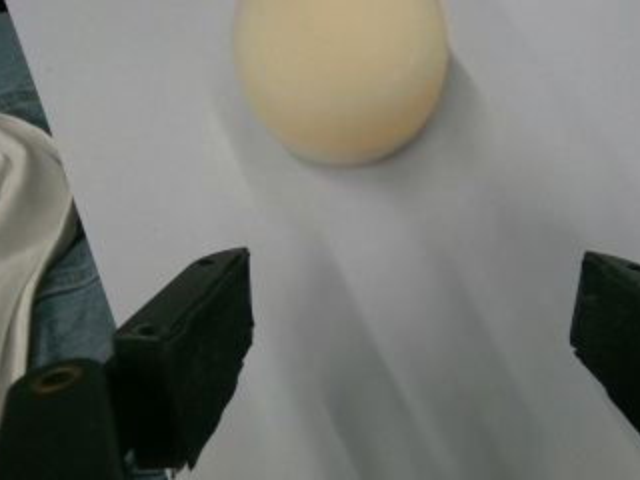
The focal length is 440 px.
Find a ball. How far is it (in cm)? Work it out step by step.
Position in the image: (341, 69)
Opposite edges: (243, 83), (443, 83)
Apparent size = 443 - 243 = 200 px
True size: about 5.8 cm
Depth = focal length * true size / apparent size = 440 * 5.8 / 200 = 12.8 cm
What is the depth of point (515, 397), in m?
0.126
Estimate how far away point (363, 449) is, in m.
0.124
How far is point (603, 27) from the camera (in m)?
0.158
